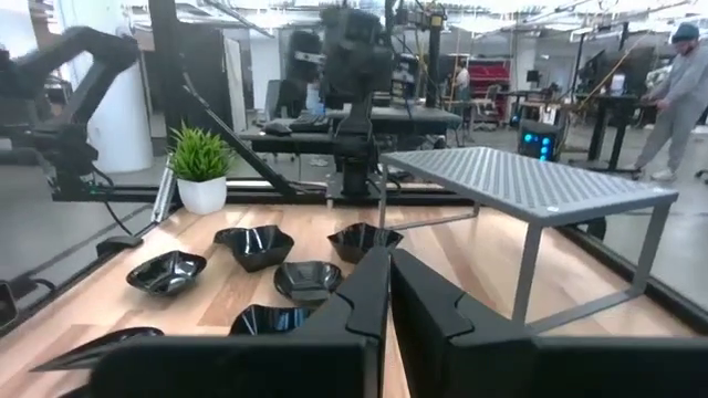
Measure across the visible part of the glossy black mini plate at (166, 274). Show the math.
Actual size ≈ 8.4 cm
Opposite edges: (138, 289), (202, 257)
Apparent size = √((202 − 138)² + (289 − 257)²) = 72 px
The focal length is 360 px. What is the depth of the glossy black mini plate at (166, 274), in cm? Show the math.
Depth = focal length × actual size ÷ apparent size = 360 × 8.4 ÷ 72 = 42.0 cm
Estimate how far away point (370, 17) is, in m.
0.526
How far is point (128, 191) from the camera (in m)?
0.763
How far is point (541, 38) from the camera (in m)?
4.230
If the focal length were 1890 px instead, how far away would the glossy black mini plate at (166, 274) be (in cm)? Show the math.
Depth = focal length × actual size ÷ apparent size = 1890 × 8.4 ÷ 72 = 220.5 cm
